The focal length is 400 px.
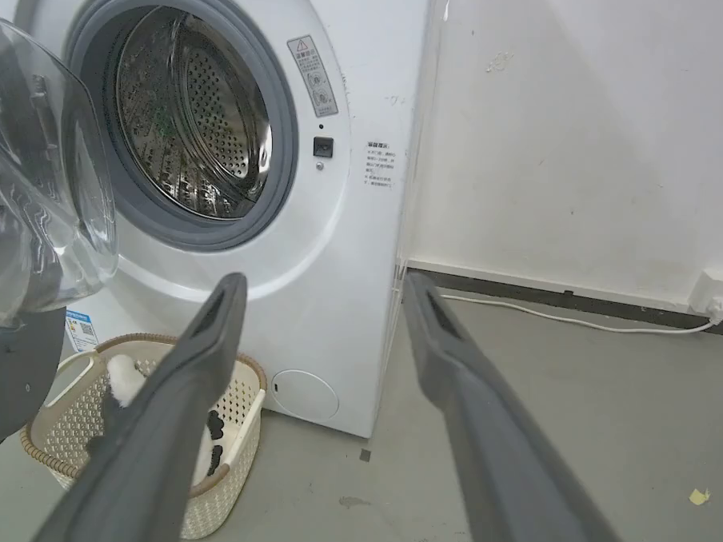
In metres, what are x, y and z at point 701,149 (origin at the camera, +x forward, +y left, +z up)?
(0.824, -0.667, 0.239)

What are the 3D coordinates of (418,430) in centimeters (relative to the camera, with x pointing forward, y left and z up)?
(70.5, -9.8, -27.7)

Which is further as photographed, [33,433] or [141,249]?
[141,249]

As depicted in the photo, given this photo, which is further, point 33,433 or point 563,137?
point 563,137

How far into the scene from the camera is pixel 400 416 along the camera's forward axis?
72.8cm

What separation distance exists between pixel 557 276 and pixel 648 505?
52.1cm

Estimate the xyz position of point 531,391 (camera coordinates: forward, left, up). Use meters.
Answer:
(0.808, -0.327, -0.233)

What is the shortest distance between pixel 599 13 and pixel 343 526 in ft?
3.179

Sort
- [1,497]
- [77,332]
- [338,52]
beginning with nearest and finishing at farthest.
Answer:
[338,52], [1,497], [77,332]

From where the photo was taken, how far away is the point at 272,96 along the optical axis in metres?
0.417

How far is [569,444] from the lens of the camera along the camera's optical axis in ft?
2.317

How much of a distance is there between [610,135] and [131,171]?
91.0cm

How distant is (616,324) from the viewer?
3.306 ft

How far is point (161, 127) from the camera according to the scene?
68.6 cm

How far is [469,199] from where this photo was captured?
96.6 cm

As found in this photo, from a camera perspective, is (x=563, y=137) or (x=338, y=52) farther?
(x=563, y=137)

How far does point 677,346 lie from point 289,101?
101.9cm

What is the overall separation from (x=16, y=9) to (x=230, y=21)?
29.7 centimetres

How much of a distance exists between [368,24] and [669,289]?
97.7 centimetres

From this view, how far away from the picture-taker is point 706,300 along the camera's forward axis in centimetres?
93.8

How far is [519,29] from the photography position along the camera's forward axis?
2.560 feet

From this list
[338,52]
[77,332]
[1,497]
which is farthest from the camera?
[77,332]

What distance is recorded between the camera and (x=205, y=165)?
85.5 cm
